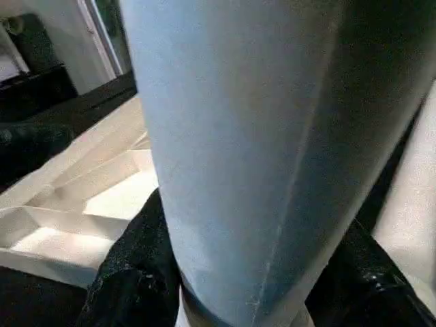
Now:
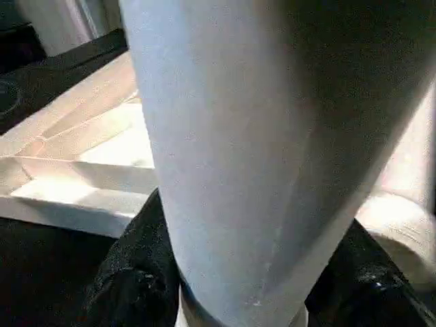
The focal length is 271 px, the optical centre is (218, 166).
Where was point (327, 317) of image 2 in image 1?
on the gripper
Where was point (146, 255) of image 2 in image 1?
on the gripper
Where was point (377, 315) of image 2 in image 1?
on the gripper
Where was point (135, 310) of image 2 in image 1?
on the gripper
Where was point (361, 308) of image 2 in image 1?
on the gripper
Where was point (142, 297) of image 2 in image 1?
on the gripper
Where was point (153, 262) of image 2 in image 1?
on the gripper
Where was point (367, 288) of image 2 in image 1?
on the gripper
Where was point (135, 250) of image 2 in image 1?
on the gripper
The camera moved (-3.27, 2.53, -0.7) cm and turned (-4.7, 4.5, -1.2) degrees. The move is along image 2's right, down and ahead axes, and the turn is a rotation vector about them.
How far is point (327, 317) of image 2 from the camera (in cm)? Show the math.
Match in image 1: it moves with the camera, so can't triangulate
Estimated depth ≈ 7.5 cm
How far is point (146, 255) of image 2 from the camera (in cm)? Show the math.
Match in image 1: it moves with the camera, so can't triangulate
Estimated depth ≈ 7.3 cm
